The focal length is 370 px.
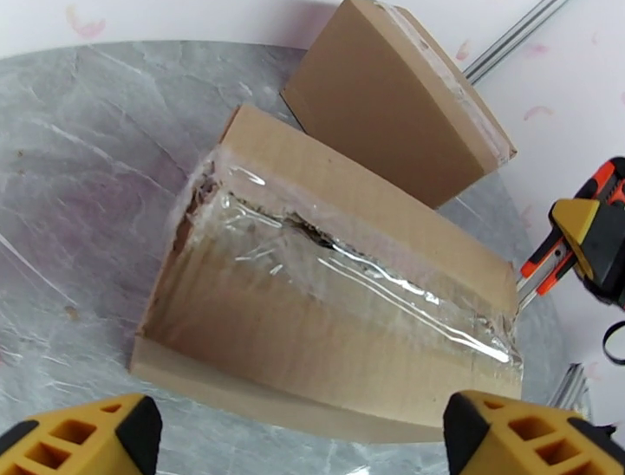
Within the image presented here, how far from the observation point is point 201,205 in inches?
5.43

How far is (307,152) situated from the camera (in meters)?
0.185

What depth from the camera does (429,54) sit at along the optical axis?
34.5cm

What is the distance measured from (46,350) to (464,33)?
818 mm

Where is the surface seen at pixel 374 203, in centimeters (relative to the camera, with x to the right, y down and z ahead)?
(3.3, -1.8, 19.4)

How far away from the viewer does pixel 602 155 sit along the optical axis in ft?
1.816

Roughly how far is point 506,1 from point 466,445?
77.5 centimetres

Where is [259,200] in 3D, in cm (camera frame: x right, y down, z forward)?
(-2.2, -1.5, 15.3)

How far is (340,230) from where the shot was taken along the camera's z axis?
0.171 meters

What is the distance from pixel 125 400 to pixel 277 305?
7.4cm

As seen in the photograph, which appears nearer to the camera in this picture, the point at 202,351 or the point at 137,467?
the point at 137,467

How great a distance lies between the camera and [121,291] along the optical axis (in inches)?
10.23

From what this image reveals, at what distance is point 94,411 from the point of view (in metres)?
0.071

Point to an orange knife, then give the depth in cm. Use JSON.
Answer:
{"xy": [541, 266], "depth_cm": 24.0}

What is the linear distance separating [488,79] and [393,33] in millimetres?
545

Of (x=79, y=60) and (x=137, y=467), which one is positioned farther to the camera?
(x=79, y=60)

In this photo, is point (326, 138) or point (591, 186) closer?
point (591, 186)

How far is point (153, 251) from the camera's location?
0.287m
